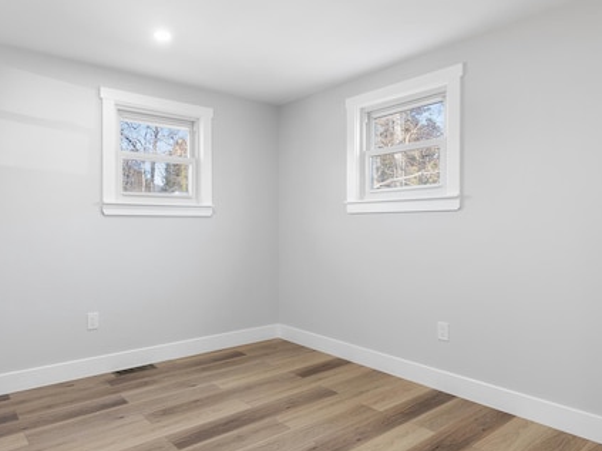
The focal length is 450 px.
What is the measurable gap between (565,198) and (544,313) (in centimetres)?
66

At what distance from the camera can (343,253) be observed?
12.5 ft

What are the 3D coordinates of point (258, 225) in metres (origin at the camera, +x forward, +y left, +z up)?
(4.30, 0.42, 0.00)

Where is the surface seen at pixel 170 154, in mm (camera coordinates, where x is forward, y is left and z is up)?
(3761, 1134, 614)

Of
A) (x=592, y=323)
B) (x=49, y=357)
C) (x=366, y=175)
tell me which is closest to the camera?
(x=592, y=323)

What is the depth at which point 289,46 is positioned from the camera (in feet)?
10.0

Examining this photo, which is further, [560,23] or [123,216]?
[123,216]

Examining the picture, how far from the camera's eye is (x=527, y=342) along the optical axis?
278 centimetres

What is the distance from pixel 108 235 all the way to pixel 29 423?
4.44 ft

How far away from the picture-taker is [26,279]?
2.90 metres

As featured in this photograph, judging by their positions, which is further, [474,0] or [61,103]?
[61,103]

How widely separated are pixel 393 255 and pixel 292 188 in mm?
1288

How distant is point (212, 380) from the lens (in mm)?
3200

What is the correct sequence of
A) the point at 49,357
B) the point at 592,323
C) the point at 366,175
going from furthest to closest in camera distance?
the point at 366,175 > the point at 49,357 > the point at 592,323

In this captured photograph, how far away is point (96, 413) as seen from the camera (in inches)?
102

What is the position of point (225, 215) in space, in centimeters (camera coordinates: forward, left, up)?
(404, 70, 9)

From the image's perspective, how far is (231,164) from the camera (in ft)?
13.4

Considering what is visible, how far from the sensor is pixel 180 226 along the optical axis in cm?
372

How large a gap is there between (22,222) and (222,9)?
1924 mm

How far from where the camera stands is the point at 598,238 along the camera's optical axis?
8.28 feet

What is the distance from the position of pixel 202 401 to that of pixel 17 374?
4.19ft

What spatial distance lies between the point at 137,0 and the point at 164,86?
1267 mm
